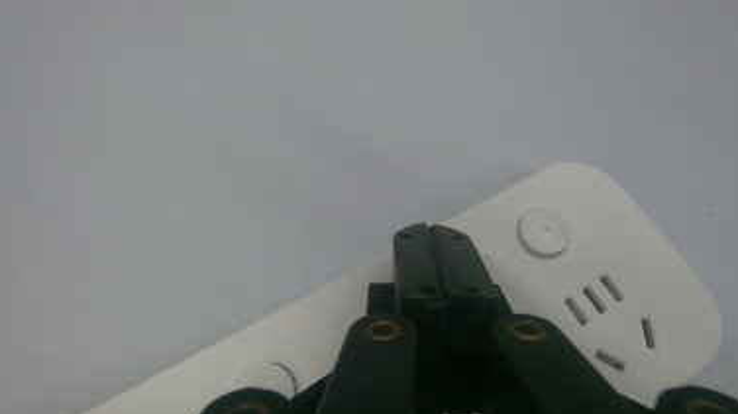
> Does the strip come before or after the image centre in a right-to-left scan?
before
> With columns numbered from the right edge, is the column shift that would bring the strip to the centre positive or negative?
positive
